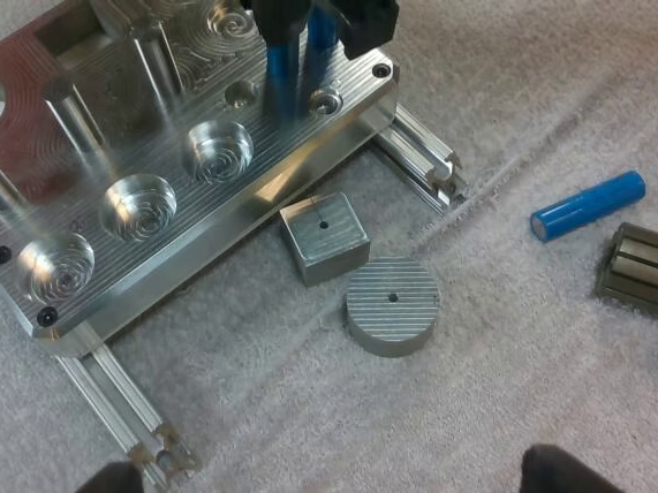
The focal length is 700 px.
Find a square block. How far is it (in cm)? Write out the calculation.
Pixel: (320, 236)
Opposite edges: (309, 198), (341, 275)
Apparent span = sqrt((341 - 309)^2 + (275 - 198)^2) = 83 px
Physical span: about 4.8 cm
Depth = focal length * physical span / apparent span = 700 * 4.8 / 83 = 40.5 cm
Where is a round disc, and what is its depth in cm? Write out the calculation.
Pixel: (392, 304)
Opposite edges: (392, 257), (392, 357)
Apparent span = 357 - 257 = 100 px
Physical span: about 5.5 cm
Depth = focal length * physical span / apparent span = 700 * 5.5 / 100 = 38.5 cm
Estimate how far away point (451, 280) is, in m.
0.406
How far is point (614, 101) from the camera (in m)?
0.446
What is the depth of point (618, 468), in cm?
35.8
